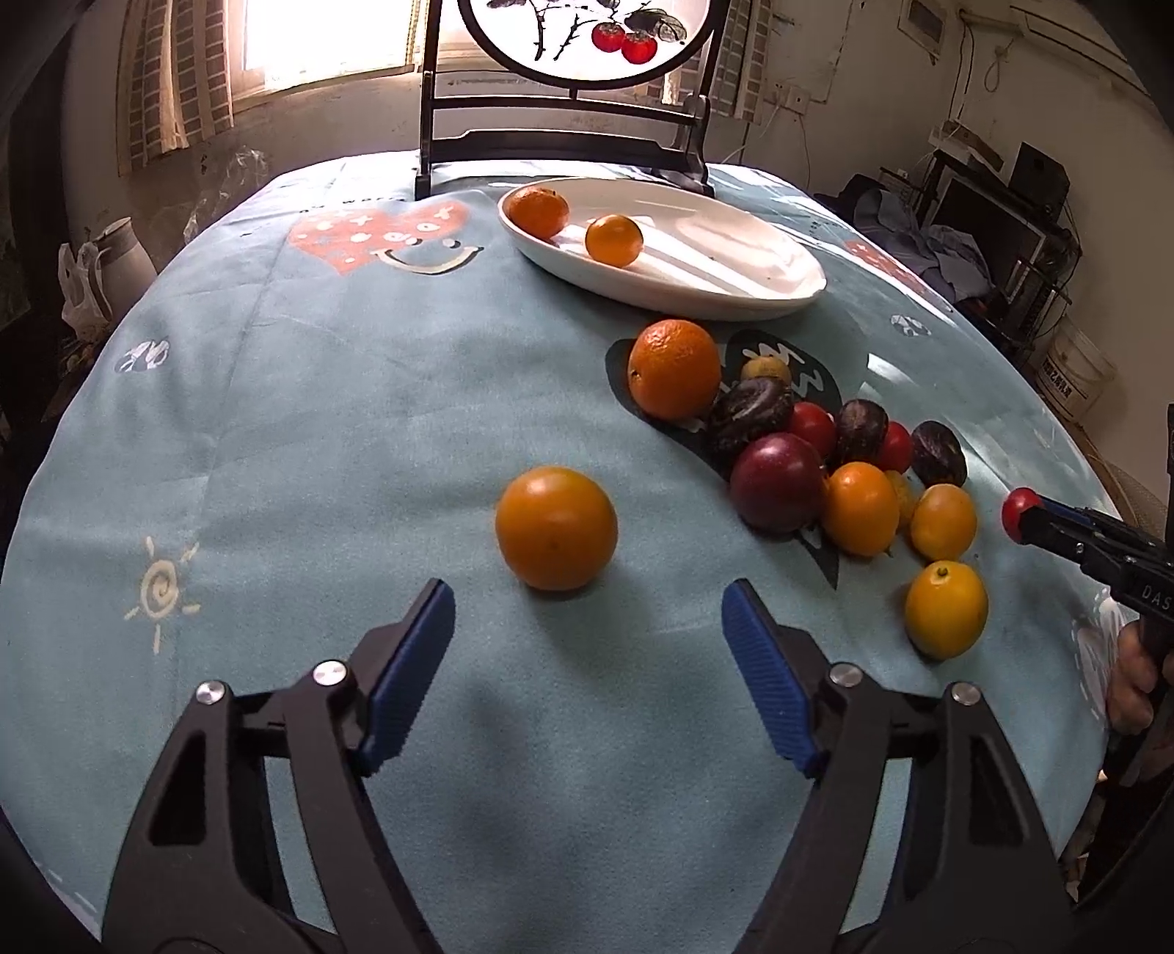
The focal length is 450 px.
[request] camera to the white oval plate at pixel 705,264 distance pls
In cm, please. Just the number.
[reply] 32.3
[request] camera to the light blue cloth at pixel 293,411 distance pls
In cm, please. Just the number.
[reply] 17.4
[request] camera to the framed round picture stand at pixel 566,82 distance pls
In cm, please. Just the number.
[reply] 38.7
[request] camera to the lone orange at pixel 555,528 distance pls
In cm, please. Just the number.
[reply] 12.7
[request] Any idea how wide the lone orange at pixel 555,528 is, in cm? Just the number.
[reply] 3.7
